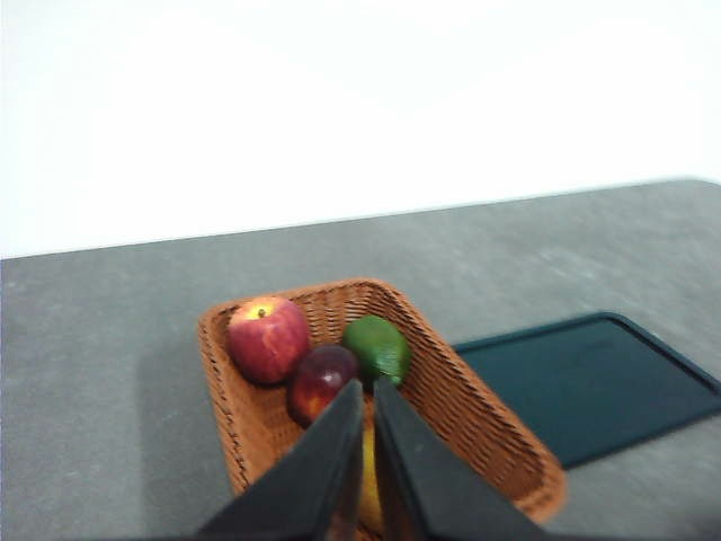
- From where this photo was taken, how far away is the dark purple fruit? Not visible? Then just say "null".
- About 39.7 centimetres from the camera.
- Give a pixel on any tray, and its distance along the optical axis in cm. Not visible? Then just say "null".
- (585, 383), 49.4 centimetres
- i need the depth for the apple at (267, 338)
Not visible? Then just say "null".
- Its depth is about 42.8 centimetres.
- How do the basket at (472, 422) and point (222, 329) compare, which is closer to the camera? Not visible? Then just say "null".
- The basket at (472, 422) is closest.
